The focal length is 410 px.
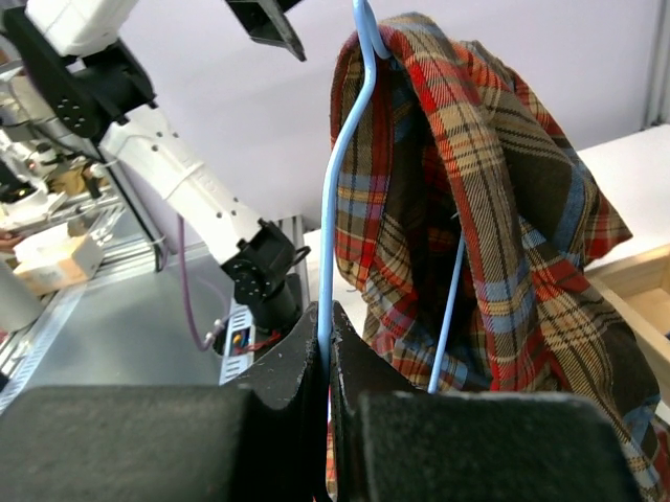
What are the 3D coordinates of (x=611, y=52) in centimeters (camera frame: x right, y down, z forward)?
(50.1, -36.5, 73.3)

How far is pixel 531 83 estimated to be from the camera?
748mm

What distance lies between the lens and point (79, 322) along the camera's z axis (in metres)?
0.742

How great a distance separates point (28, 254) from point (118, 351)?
1.308 ft

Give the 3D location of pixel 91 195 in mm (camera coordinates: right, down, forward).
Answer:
(-710, -174, 1186)

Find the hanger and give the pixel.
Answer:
[330, 230]

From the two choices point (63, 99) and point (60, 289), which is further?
point (60, 289)

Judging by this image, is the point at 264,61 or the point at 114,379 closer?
the point at 114,379

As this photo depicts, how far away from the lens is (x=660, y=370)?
1.184 feet

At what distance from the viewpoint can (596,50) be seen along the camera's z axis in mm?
728

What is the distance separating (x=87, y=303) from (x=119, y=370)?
0.841ft

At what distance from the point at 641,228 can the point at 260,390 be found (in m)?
0.646

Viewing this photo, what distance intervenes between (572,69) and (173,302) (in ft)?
2.727

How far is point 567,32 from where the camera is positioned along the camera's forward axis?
70.6 centimetres

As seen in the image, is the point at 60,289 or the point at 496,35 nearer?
the point at 496,35

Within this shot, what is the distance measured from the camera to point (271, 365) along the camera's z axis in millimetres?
90

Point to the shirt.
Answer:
(482, 209)

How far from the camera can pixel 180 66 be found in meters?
0.673

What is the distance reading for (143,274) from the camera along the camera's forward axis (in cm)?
81.9
